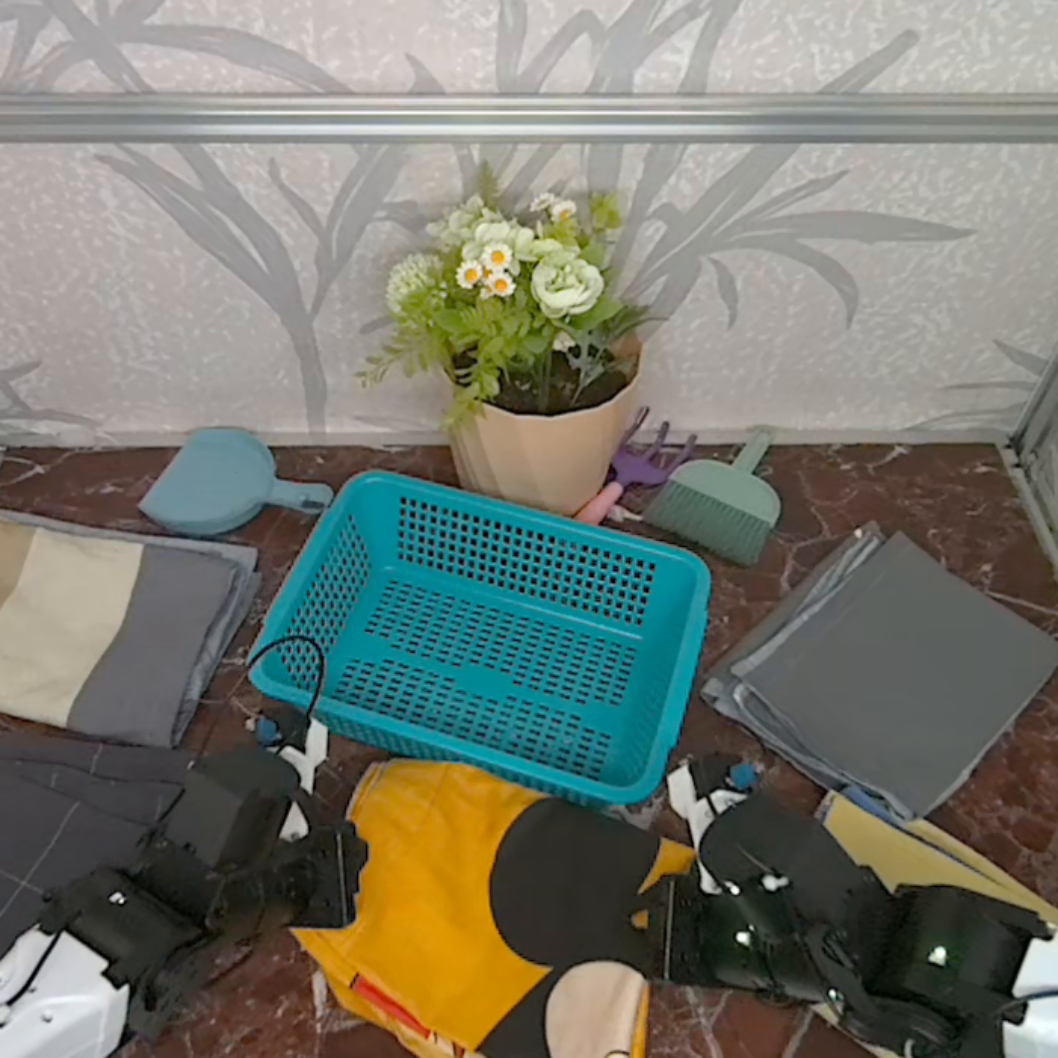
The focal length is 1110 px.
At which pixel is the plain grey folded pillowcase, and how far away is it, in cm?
(878, 640), 108.6 cm
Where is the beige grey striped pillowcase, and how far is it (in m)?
(83, 627), 1.063 m
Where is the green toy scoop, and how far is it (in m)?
(724, 505), 1.171 m
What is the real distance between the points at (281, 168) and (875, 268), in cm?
59.4
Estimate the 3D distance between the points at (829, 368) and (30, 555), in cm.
85.9
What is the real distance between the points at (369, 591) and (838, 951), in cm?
60.2
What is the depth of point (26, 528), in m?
1.111
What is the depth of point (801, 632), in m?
1.058
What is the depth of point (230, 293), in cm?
113.2
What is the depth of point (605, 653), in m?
1.050
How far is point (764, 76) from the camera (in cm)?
96.4
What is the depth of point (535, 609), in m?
1.076
